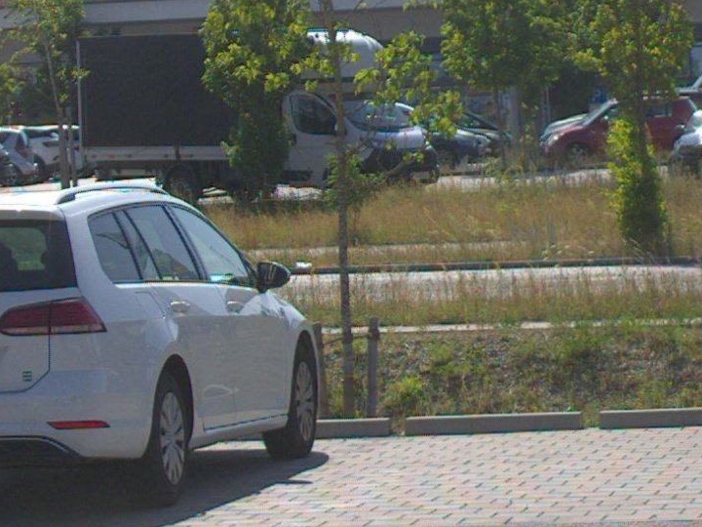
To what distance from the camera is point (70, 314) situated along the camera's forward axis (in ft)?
47.2

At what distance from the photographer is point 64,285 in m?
14.3

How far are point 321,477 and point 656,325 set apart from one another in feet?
35.3

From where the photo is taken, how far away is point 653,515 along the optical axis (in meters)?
14.0

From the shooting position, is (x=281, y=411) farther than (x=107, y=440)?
Yes

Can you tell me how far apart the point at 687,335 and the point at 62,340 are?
1311 cm

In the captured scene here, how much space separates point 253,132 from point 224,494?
44.2 meters

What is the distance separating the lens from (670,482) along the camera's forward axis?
15454 mm

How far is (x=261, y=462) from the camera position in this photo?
17667mm

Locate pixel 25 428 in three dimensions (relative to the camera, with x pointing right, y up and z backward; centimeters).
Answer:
(-140, -70, -1434)

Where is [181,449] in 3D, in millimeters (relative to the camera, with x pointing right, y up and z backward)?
(-759, -829, -15008)

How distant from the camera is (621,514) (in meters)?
14.1

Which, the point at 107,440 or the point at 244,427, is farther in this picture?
the point at 244,427

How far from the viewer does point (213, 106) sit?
63.5 m

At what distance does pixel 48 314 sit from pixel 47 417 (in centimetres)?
44

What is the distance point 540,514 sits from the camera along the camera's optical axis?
46.6 ft

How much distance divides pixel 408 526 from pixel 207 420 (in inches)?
65.8

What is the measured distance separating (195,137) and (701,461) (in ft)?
156

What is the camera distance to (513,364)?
26.7 m

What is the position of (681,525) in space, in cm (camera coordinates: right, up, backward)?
(133, -105, -1351)

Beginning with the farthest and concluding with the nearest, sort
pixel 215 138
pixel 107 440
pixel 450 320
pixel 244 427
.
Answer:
pixel 215 138 > pixel 450 320 > pixel 244 427 > pixel 107 440

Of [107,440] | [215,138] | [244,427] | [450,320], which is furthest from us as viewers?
[215,138]
